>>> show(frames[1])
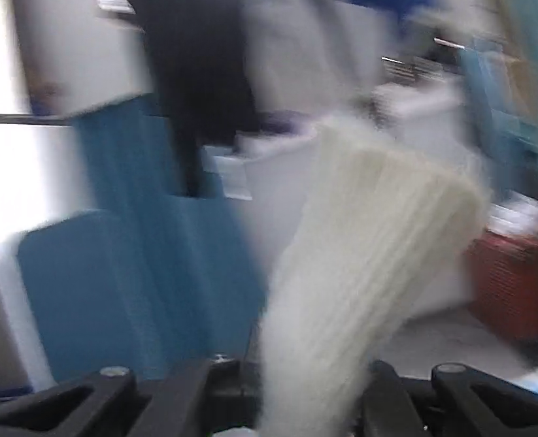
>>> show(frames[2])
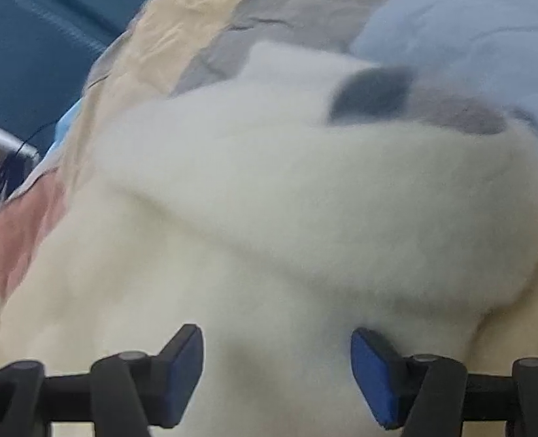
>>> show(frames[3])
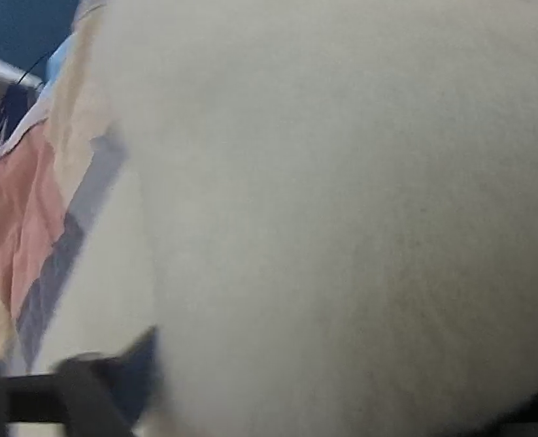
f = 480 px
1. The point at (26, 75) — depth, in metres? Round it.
1.1m
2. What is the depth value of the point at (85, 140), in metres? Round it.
0.4m
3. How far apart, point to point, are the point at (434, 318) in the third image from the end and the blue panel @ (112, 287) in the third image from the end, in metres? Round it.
1.5m
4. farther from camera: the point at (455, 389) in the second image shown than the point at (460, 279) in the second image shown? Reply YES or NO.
NO
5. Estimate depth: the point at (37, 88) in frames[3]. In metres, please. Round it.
1.1m
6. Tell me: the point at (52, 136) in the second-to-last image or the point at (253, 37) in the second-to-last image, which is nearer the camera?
the point at (253, 37) in the second-to-last image
